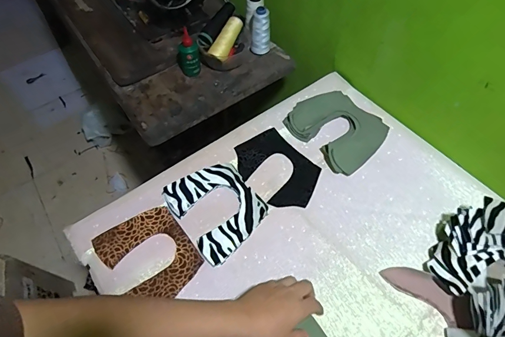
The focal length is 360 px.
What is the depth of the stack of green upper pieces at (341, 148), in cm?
68.6
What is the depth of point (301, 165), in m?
0.649
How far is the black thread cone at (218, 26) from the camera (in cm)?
81.9
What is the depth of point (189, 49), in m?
0.769
